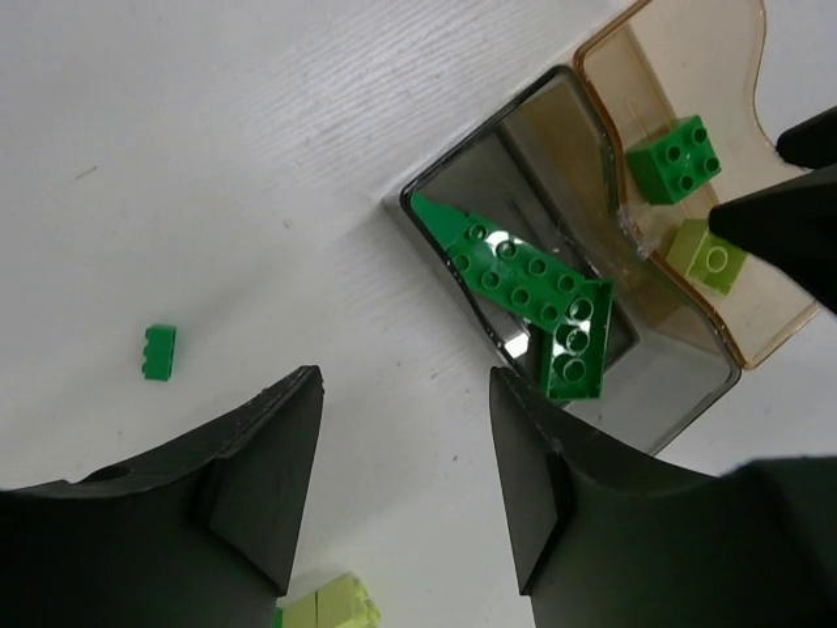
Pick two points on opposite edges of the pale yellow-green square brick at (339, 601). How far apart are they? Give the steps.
Actual span ≈ 2.8 cm
Endpoints: (317, 601), (370, 601)
Span in the image = 370 − 317 = 53 px
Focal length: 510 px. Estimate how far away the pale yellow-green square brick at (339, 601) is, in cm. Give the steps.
Distance from the camera = focal length × actual span ÷ span in the image = 510 × 2.8 ÷ 53 = 26.9 cm
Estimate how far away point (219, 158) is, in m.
0.218
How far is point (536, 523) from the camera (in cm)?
8.8
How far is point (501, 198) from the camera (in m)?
0.251
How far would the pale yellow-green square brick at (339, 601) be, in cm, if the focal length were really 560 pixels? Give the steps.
Distance from the camera = focal length × actual span ÷ span in the image = 560 × 2.8 ÷ 53 = 29.6 cm
